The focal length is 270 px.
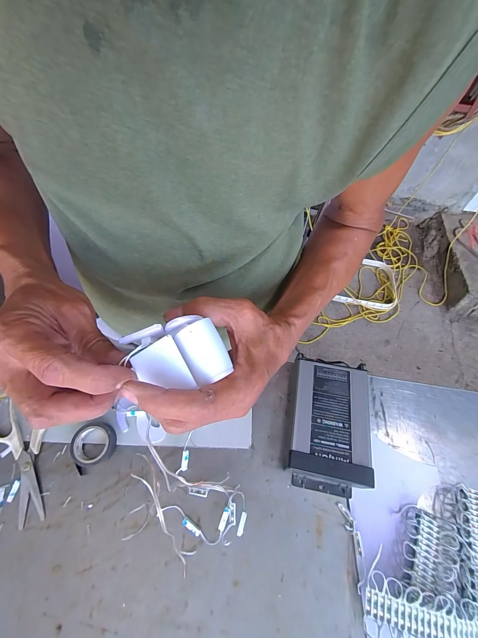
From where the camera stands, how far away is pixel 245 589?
335mm

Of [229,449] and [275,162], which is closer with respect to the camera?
[275,162]

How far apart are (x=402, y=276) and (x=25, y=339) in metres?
1.753

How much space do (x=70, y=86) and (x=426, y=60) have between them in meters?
0.201

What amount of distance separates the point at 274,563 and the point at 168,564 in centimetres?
13.4

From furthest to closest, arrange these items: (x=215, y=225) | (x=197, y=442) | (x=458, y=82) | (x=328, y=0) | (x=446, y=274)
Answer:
(x=446, y=274) > (x=197, y=442) > (x=215, y=225) > (x=458, y=82) > (x=328, y=0)

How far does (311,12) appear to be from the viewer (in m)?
0.135

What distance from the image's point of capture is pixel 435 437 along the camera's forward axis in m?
0.434

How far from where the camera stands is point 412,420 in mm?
445

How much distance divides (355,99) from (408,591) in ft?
1.625

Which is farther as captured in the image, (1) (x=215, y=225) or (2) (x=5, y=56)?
(1) (x=215, y=225)

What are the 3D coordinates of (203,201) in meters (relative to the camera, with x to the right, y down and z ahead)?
(-0.029, -0.097, 0.223)

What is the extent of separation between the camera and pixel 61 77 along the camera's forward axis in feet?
0.503

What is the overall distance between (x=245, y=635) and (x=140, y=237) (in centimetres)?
46.3

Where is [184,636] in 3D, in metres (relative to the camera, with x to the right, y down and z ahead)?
(-0.063, 0.364, 0.312)

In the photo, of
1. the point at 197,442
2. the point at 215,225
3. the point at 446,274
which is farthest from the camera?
the point at 446,274

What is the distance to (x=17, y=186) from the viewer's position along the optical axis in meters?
0.296

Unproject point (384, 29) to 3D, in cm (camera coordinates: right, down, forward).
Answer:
(7.9, -15.7, 14.8)

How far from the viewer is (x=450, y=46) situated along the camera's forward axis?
0.478 ft

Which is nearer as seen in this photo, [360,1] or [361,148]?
[360,1]

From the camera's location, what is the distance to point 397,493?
15.29 inches

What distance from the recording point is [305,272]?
315 mm

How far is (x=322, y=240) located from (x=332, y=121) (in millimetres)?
166
